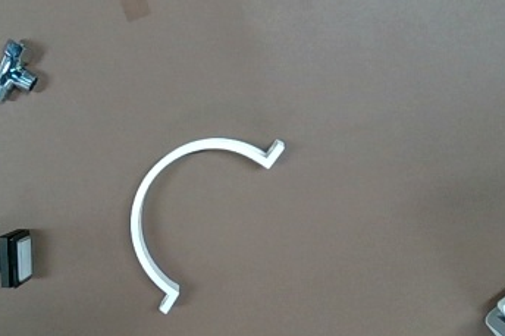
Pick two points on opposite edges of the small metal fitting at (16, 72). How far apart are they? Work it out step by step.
Real size ≈ 4.9 cm
Endpoints: (7, 97), (26, 49)
Size in pixels = √((26 - 7)² + (97 - 49)²) = 52 px
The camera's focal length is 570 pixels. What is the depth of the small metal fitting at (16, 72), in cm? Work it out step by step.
Depth = focal length · real size / size in pixels = 570 · 4.9 / 52 = 53.7 cm
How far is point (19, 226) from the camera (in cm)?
56.1
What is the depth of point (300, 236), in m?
0.558
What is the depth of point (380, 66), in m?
0.539
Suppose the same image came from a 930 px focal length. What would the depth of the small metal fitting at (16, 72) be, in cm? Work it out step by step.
Depth = focal length · real size / size in pixels = 930 · 4.9 / 52 = 87.6 cm
